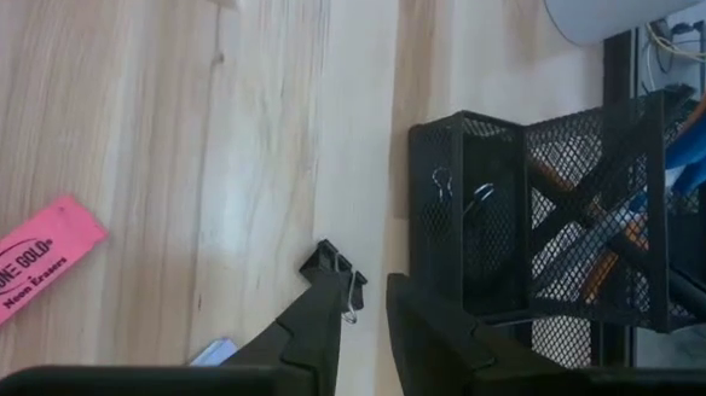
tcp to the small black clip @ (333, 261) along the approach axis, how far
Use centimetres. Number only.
7.1
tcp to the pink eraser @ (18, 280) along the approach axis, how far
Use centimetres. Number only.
1.8
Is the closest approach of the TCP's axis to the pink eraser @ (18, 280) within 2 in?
No.
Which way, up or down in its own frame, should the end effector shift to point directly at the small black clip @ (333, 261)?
down
